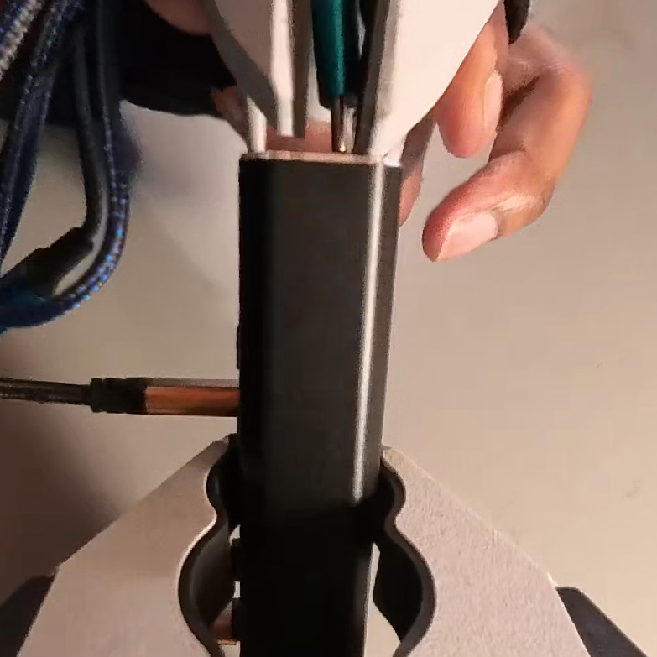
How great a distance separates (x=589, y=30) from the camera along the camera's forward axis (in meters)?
0.487

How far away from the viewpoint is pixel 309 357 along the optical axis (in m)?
0.110

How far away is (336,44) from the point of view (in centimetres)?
11.0

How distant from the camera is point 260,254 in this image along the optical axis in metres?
0.108

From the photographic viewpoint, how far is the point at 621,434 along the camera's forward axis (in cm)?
29.5

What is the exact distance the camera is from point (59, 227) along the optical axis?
0.283m

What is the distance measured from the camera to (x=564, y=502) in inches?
10.43
